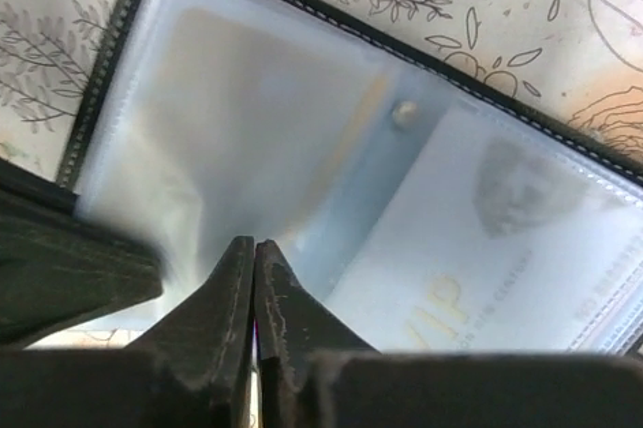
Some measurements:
Is the card holder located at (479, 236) left or right of the robot hand?
Answer: Right
